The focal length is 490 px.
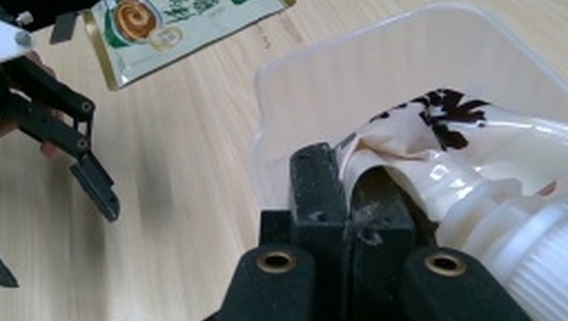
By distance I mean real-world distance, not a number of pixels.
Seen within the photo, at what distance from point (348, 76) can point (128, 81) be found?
0.721 ft

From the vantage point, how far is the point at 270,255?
0.07 metres

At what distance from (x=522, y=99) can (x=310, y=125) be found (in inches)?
4.49

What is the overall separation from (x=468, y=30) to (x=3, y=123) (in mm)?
258

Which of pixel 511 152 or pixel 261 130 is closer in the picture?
pixel 511 152

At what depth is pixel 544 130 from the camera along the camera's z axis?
98mm

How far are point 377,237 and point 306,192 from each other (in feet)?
0.06

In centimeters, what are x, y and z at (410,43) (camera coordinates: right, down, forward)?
(7.1, -6.6, 27.0)

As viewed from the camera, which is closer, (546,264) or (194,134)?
(546,264)

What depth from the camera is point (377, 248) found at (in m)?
0.08

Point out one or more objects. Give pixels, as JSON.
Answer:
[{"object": "white cap", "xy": [557, 275]}]

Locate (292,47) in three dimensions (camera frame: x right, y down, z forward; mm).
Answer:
(7, -94, 401)

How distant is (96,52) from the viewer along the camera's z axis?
445 mm

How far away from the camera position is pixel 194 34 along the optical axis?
43.1cm

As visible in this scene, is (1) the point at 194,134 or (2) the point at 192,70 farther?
(2) the point at 192,70

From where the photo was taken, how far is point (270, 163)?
26.8 centimetres

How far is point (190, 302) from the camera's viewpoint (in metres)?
0.28

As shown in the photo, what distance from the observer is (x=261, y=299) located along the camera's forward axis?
63mm
